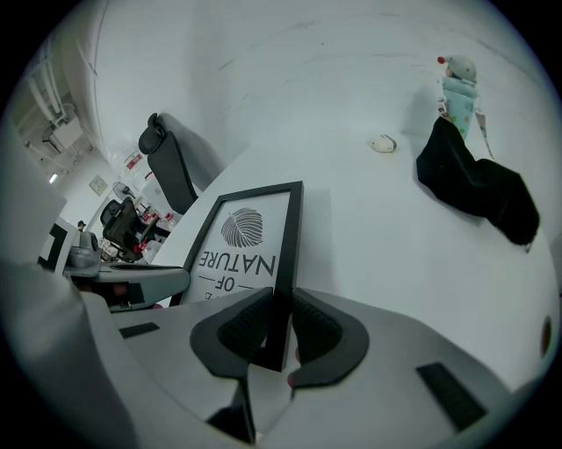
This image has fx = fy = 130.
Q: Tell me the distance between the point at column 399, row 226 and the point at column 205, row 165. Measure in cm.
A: 93.3cm
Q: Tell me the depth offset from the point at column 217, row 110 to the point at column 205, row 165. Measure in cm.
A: 31.6cm
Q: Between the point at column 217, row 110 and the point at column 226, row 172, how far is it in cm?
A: 30.0cm
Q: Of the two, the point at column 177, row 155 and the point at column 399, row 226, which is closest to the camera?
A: the point at column 399, row 226
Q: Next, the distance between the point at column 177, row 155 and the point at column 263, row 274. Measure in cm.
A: 76.4cm
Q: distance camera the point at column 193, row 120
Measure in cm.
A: 46.4cm
